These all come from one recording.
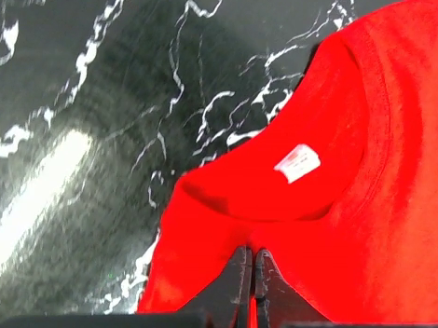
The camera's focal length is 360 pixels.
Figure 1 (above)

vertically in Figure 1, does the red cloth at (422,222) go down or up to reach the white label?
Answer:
Up.
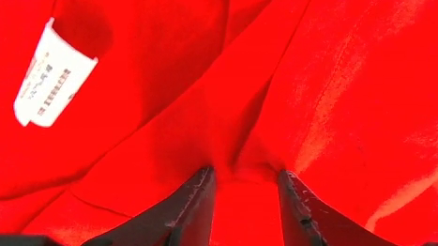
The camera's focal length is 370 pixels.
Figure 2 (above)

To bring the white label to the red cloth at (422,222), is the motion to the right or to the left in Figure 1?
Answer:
Right.
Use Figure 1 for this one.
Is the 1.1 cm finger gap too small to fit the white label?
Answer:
Yes.
